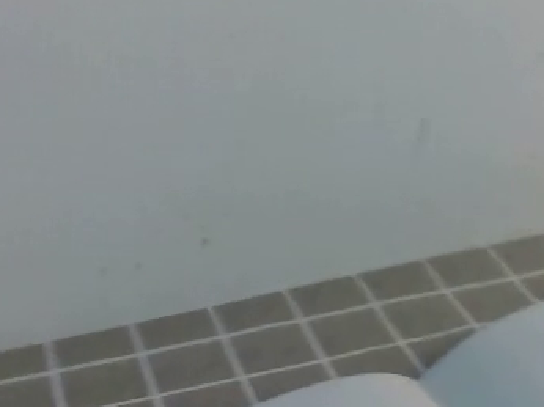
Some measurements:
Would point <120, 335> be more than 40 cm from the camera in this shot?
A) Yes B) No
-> A
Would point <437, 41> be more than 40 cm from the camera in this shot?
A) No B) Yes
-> B
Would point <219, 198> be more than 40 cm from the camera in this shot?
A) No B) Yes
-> B
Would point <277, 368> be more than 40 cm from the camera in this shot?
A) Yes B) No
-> A
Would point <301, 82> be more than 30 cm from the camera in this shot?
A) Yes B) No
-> A
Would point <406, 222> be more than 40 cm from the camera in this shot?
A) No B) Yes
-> B
